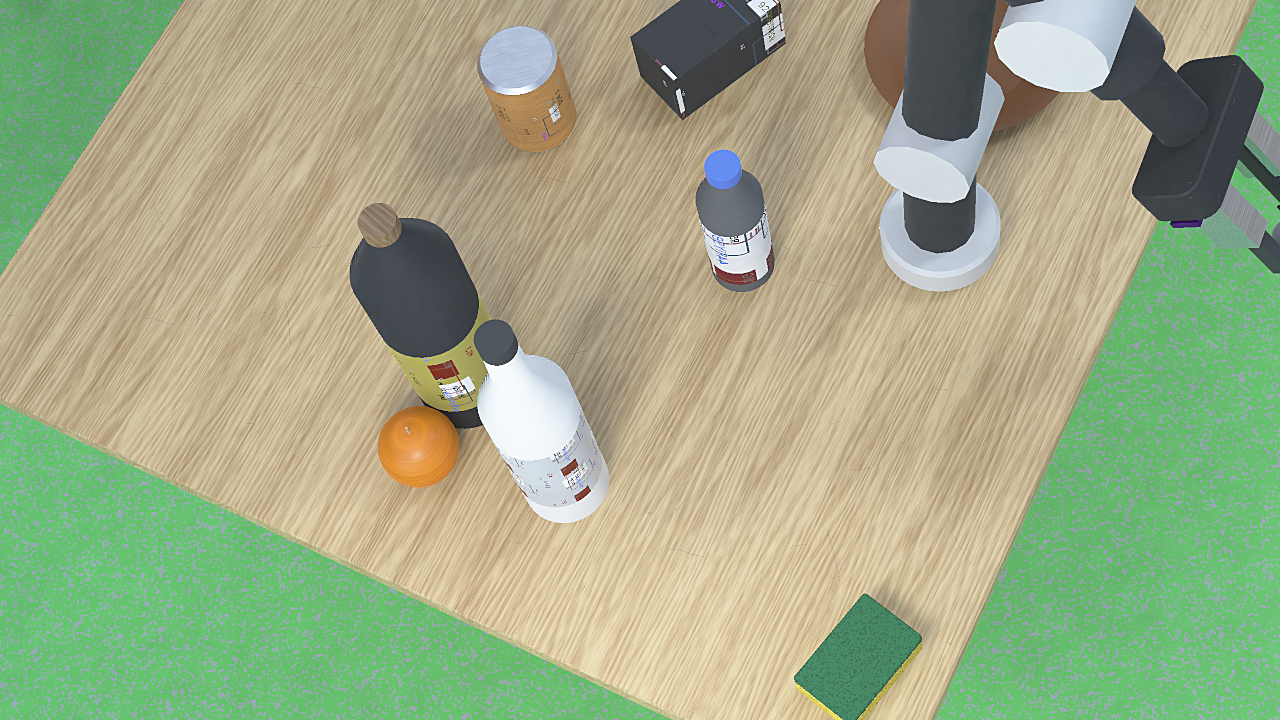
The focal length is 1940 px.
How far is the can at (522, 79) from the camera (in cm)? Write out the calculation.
Actual size ≈ 12.3 cm
Edge pixels: (506, 28), (546, 149)
Size in the image = √((546 - 506)² + (149 - 28)²) = 127 px
Distance = focal length × actual size / size in the image = 1940 × 12.3 / 127 = 187.9 cm
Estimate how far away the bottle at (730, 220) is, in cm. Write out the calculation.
Actual size ≈ 5.6 cm
Edge pixels: (701, 226), (766, 214)
Size in the image = √((766 - 701)² + (226 - 214)²) = 66 px
Distance = focal length × actual size / size in the image = 1940 × 5.6 / 66 = 164.6 cm
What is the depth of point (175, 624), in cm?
247.4
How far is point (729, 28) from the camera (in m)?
1.779
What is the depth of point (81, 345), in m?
1.820
